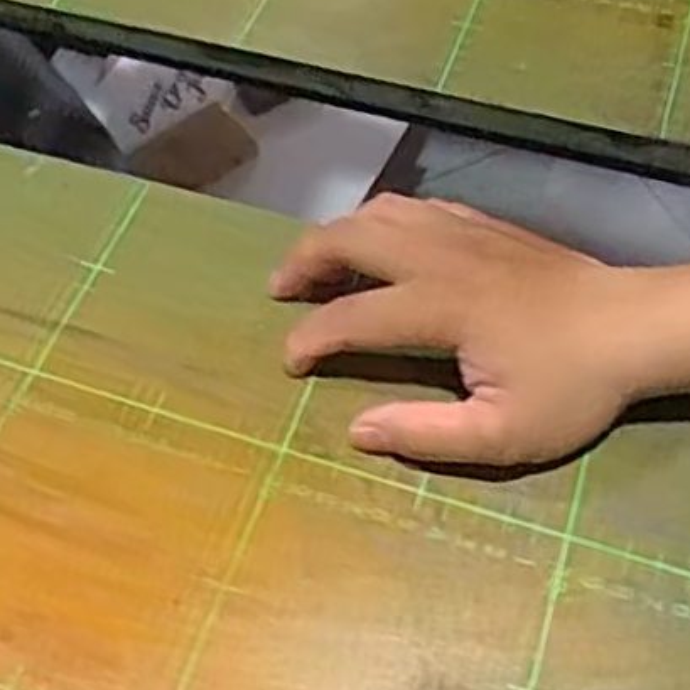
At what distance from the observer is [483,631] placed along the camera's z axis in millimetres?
338

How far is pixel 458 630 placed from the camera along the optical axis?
339 mm

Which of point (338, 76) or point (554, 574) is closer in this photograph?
point (554, 574)

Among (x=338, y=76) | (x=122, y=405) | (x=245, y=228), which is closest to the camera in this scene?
(x=122, y=405)

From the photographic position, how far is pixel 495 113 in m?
0.463

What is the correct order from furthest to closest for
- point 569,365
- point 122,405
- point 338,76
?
point 338,76 → point 122,405 → point 569,365

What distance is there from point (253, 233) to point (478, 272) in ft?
0.388

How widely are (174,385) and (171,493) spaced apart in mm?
43

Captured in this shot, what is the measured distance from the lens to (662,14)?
0.481 metres

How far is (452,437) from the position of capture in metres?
0.349

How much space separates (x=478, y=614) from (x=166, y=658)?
99 millimetres

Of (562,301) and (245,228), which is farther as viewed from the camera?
(245,228)

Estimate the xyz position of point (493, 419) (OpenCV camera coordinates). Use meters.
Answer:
(0.049, 0.024, 0.343)

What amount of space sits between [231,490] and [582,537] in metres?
0.120

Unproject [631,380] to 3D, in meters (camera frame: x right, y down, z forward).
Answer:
(0.094, 0.011, 0.341)

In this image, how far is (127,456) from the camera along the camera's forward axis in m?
0.375

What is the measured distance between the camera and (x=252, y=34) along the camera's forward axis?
48.9cm

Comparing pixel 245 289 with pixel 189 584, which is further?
pixel 245 289

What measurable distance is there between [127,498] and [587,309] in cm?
17.0

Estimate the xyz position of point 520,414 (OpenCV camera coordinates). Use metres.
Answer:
(0.058, 0.022, 0.342)

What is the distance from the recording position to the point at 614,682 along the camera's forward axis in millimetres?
327

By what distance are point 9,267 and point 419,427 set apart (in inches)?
7.31

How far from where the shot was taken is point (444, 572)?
348 mm
